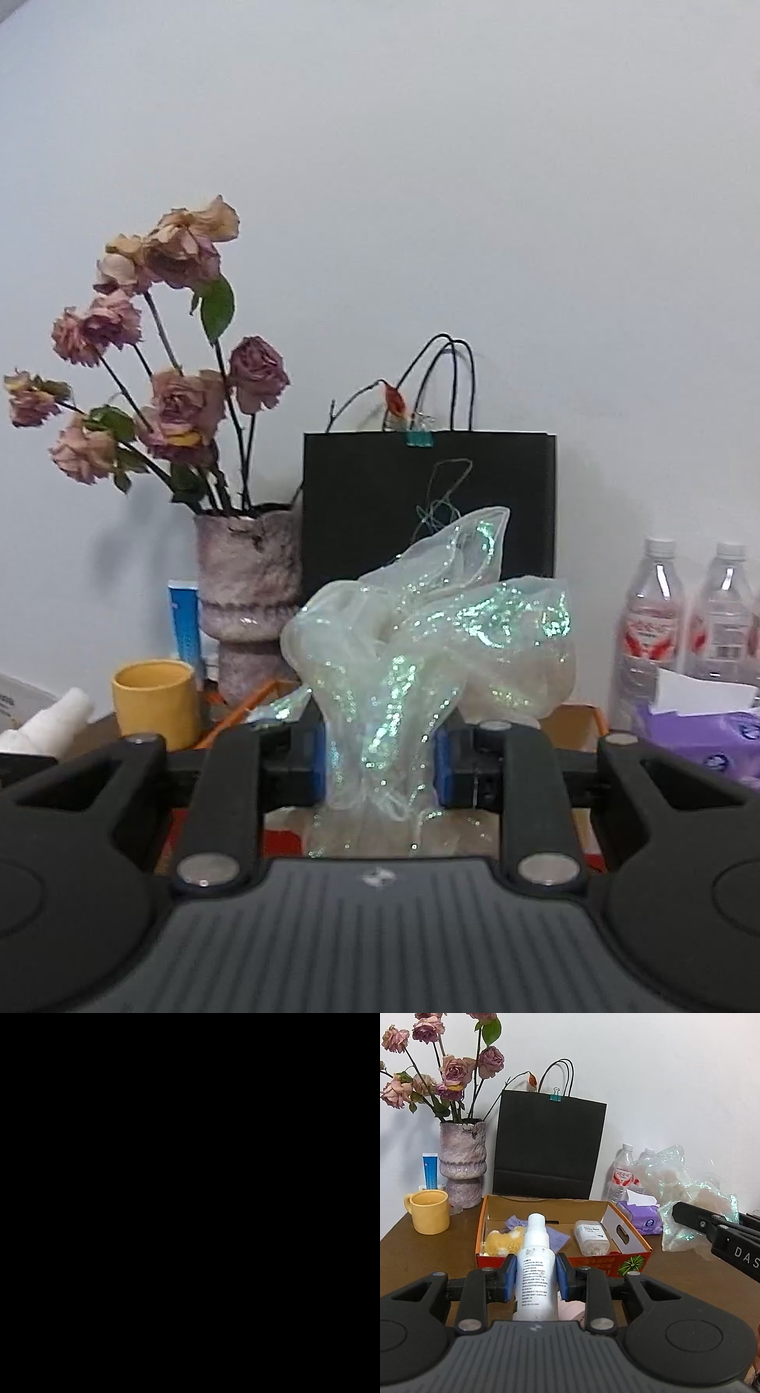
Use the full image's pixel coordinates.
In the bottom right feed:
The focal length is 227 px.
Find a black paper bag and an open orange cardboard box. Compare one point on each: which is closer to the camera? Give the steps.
Black paper bag: pixel (548, 1148), depth ≈ 53.9 cm
Open orange cardboard box: pixel (629, 1257), depth ≈ 39.3 cm
Comparison: 39.3 < 53.9
Closer to the camera: open orange cardboard box
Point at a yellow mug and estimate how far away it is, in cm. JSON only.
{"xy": [430, 1216], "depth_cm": 47.2}
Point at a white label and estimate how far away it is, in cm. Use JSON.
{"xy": [592, 1235], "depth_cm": 48.8}
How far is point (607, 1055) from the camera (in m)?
0.530
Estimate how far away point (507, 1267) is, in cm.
11.9
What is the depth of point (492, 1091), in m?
0.585
